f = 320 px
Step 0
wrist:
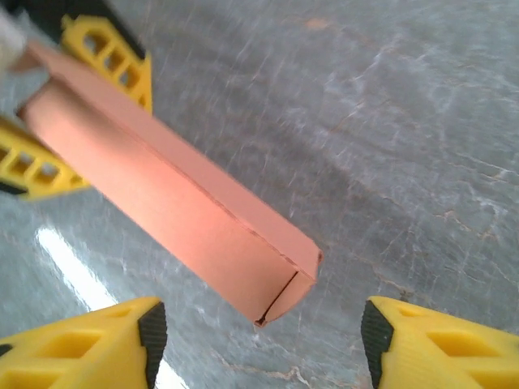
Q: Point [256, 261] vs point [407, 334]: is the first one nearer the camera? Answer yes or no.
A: no
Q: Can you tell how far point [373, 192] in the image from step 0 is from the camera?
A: Depth: 24.4 centimetres.
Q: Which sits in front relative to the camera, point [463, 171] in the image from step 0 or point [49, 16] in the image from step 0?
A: Point [49, 16] in the image from step 0 is closer to the camera.
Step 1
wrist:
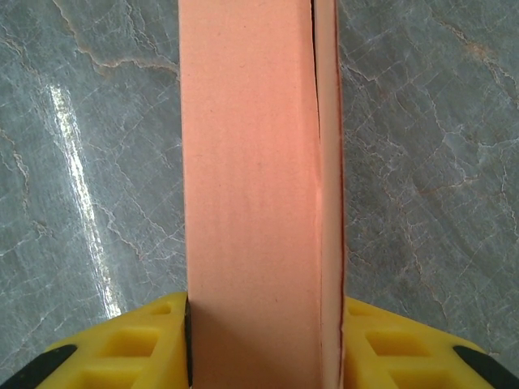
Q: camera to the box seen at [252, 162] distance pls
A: 8.6 centimetres, roughly.
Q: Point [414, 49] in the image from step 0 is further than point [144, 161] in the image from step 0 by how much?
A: Close to 14.1 centimetres.
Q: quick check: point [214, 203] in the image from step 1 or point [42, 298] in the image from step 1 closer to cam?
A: Pretty sure it's point [214, 203] in the image from step 1.
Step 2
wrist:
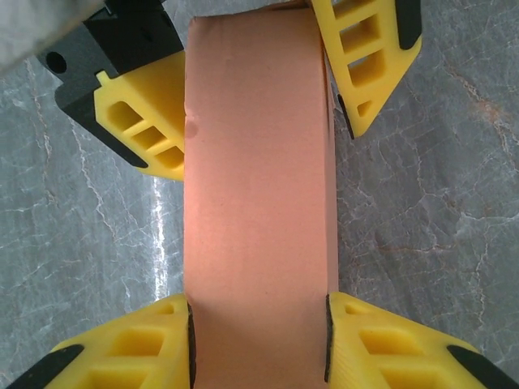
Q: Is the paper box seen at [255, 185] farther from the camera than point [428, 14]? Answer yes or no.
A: no
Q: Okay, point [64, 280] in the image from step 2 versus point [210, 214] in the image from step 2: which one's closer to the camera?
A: Point [210, 214] in the image from step 2, by the look of it.
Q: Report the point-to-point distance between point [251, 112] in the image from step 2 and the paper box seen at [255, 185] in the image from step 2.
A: 2.2 centimetres or so.
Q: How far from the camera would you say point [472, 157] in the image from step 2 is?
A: Its depth is about 18.3 centimetres.
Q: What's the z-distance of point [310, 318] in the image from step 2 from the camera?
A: It's roughly 8.7 centimetres from the lens.
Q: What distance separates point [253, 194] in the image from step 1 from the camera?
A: 8.5 centimetres from the camera.
